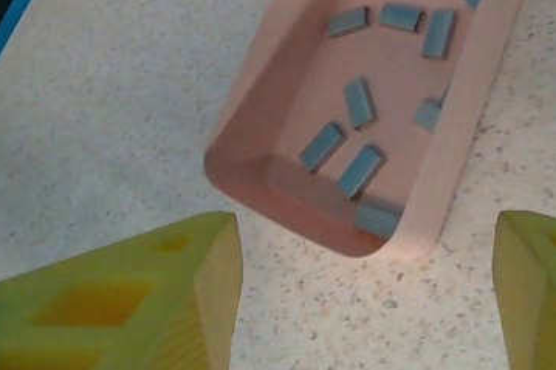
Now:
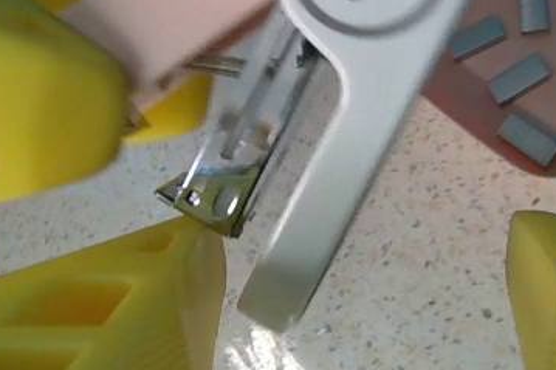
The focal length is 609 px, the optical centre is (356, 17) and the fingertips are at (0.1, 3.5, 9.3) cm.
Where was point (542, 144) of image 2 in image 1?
[387, 221]
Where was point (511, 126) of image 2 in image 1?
[362, 214]
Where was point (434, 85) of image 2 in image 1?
[299, 201]
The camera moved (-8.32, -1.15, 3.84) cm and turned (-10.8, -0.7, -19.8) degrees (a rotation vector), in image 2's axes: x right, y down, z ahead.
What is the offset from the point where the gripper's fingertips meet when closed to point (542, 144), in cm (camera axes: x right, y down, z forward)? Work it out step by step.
Same point in image 1: (387, 221)
Lens distortion: small
Corrected for the turn = (387, 221) rotated by (10.8, 0.7, 19.8) degrees = (344, 101)
Disparity in x = 344 - 542 = -198 px
Pixels from centre = 344 - 356 = -12 px
Depth = (focal length * move right - pixels from centre * move ahead) / disparity = (609 * (-8.32) - (-12) * 3.84) / (-198) = (-5066.88 - (-46.08)) / (-198) = -5020.8 / (-198) = 25.4 cm
Right of the camera = (x - centre x) * depth / focal length = (542 - 356) * 25.4 / 609 = 7.8 cm
Down from the camera = (y - centre y) * depth / focal length = (144 - 17) * 25.4 / 609 = 5.3 cm
Offset = (right, down, depth) - fingertips = (7.8, 5.3, 25.4) - (0.1, 3.5, 9.3) = (7.7, 1.8, 16.1) cm
Between the fingers? no
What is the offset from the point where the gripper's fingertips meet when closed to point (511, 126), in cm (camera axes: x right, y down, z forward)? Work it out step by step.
Same point in image 1: (362, 214)
Lens distortion: small
Corrected for the turn = (362, 214) rotated by (10.8, 0.7, 19.8) degrees = (324, 87)
Disparity in x = 324 - 511 = -187 px
Pixels from centre = 324 - 356 = -32 px
Depth = (focal length * move right - pixels from centre * move ahead) / disparity = (609 * (-8.32) - (-32) * 3.84) / (-187) = (-5066.88 - (-122.88)) / (-187) = -4944 / (-187) = 26.4 cm
Right of the camera = (x - centre x) * depth / focal length = (511 - 356) * 26.4 / 609 = 6.7 cm
Down from the camera = (y - centre y) * depth / focal length = (126 - 17) * 26.4 / 609 = 4.7 cm
Offset = (right, down, depth) - fingertips = (6.7, 4.7, 26.4) - (0.1, 3.5, 9.3) = (6.6, 1.2, 17.1) cm
Between the fingers? no
